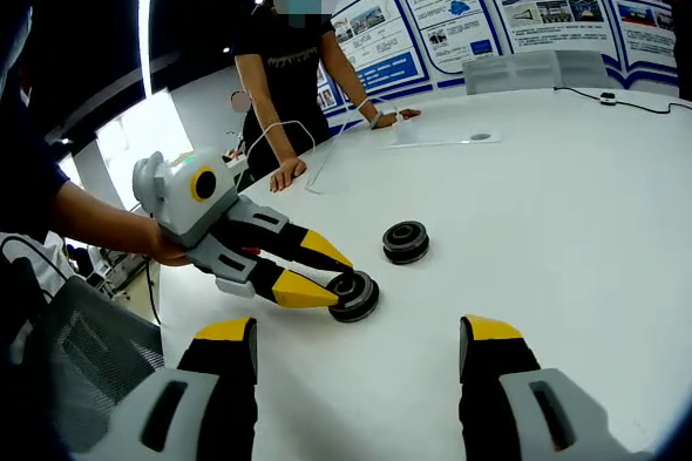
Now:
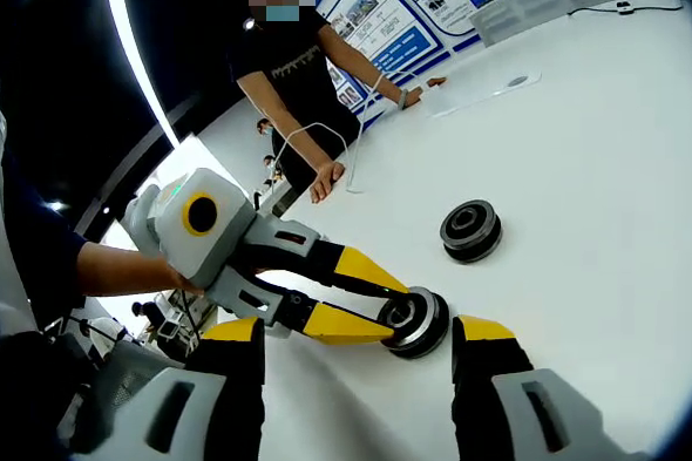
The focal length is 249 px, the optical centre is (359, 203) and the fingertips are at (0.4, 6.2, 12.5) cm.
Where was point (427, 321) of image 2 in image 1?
[362, 296]
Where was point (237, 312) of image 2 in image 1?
[215, 271]
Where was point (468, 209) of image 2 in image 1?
[407, 226]
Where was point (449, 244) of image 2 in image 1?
[388, 247]
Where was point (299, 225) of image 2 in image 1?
[273, 211]
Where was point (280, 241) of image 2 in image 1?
[257, 220]
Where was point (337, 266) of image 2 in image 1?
[302, 242]
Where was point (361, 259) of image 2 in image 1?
[322, 241]
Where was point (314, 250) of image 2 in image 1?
[284, 230]
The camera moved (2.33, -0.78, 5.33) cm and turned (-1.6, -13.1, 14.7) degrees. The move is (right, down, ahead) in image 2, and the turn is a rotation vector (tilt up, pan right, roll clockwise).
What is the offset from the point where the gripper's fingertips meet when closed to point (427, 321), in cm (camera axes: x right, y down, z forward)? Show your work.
In image 1: (362, 296)
Lens distortion: too large to triangulate
Estimated depth ≈ 11.5 cm
Right of the camera ≈ 3.5 cm
Down from the camera ≈ 6.1 cm
Offset = (right, down, depth) − fingertips = (3.5, 6.1, 11.5) − (0.4, 6.2, 12.5) = (3.1, -0.1, -1.0) cm
Between the fingers? maybe
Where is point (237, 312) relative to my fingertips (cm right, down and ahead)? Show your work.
In image 1: (215, 271)
Lens distortion: large, but it mostly cancels out here
Corrected for the turn = (215, 271) rotated by (1.6, 13.1, -14.7) degrees = (302, 282)
Disparity in x = 302 − 237 = 65 px
Pixels from centre = 302 − 359 = -57 px
Depth = (focal length × move right − pixels from centre × move ahead) ÷ disparity = (249 × 2.33 − (-57) × 5.33) ÷ 65 = (580.17 − (-303.81)) ÷ 65 = 883.98 ÷ 65 = 13.6 cm
Right of the camera ≈ -7.9 cm
Down from the camera ≈ 7.0 cm
Offset = (right, down, depth) − fingertips = (-7.9, 7.0, 13.6) − (0.4, 6.2, 12.5) = (-8.3, 0.8, 1.1) cm
Between the fingers? no
